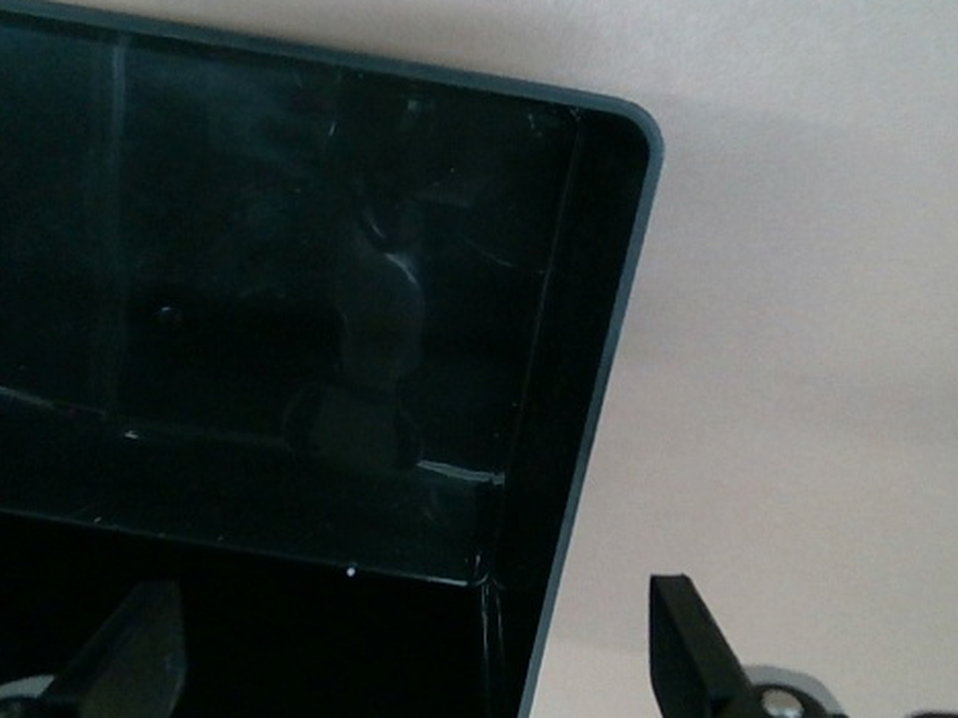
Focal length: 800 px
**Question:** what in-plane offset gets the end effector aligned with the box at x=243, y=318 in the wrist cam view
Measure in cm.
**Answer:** The offset is 8.1 cm left and 3.3 cm up.

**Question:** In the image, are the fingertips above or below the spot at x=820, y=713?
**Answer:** In the image, the fingertips are above the spot at x=820, y=713.

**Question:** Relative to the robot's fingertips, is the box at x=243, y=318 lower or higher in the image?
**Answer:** The box at x=243, y=318 is higher in the image.

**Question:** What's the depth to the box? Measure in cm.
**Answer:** It's 33.0 cm away.

